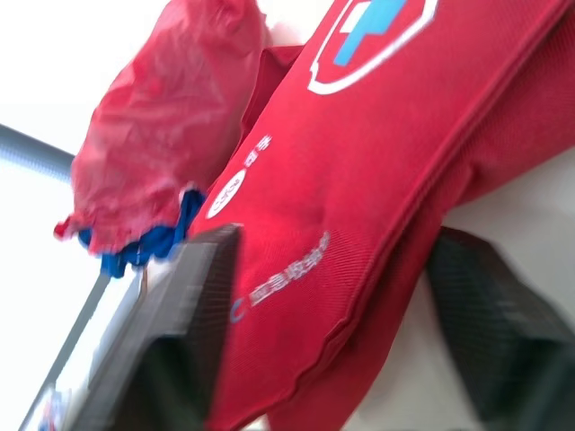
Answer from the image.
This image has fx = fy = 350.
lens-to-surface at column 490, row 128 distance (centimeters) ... 7.5
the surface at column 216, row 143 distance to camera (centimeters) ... 32.4
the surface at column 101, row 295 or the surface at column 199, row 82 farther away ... surface at column 101, row 295
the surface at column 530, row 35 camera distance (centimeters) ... 6.9
